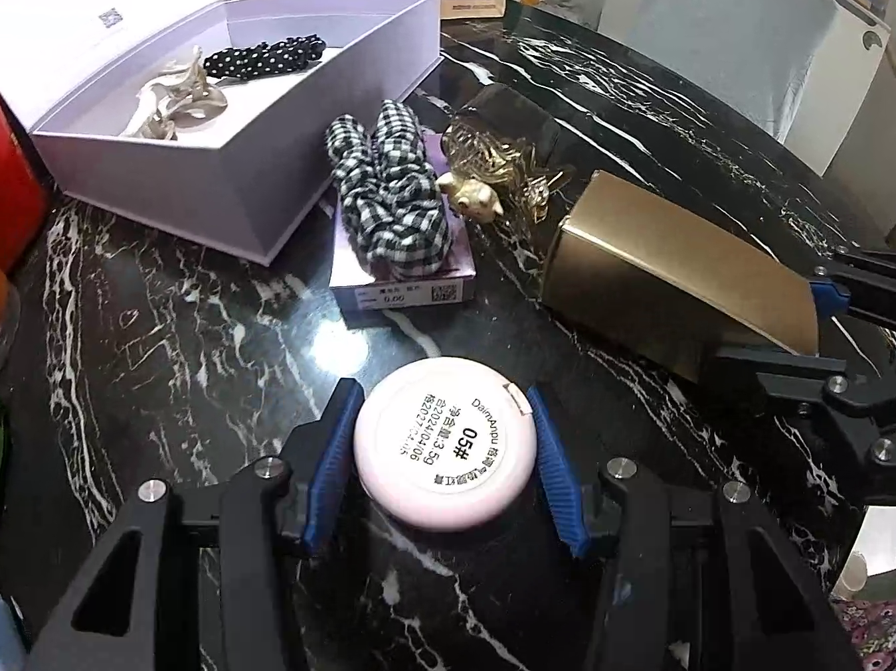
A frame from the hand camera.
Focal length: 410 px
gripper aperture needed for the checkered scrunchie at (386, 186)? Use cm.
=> 3.4 centimetres
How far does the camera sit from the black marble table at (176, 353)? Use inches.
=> 5.3 inches
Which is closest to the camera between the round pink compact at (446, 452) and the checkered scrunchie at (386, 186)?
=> the round pink compact
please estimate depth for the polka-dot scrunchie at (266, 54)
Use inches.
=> 10.0 inches
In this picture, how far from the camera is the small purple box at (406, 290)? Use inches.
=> 5.5 inches
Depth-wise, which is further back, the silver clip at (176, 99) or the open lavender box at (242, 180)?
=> the silver clip
